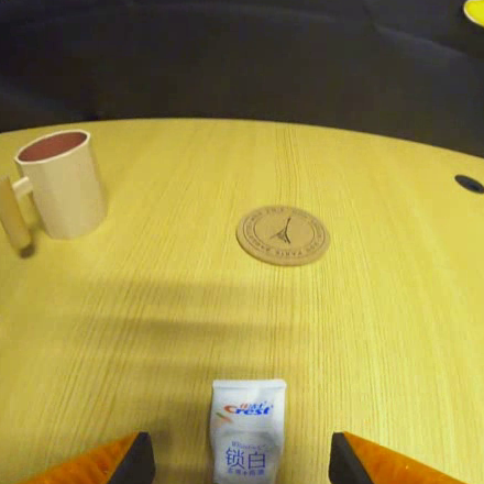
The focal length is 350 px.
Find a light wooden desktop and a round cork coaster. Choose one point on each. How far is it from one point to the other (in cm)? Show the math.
Light wooden desktop: pixel (415, 344), depth ≈ 26.7 cm
Round cork coaster: pixel (283, 235), depth ≈ 36.0 cm
Offset in the image plane ≈ 15.4 cm
Depth offset = 36.0 − 26.7 = 9.3 cm
Total distance = √(offset in the image plane² + depth offset²) = √(15.4² + 9.3²) = 18.0 cm
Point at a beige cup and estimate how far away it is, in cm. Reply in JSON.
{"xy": [63, 182], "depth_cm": 30.2}
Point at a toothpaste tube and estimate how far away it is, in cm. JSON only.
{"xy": [242, 482], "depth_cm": 17.6}
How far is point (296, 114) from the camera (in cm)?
53.6
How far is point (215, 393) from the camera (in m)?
0.22
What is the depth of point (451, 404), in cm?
22.7
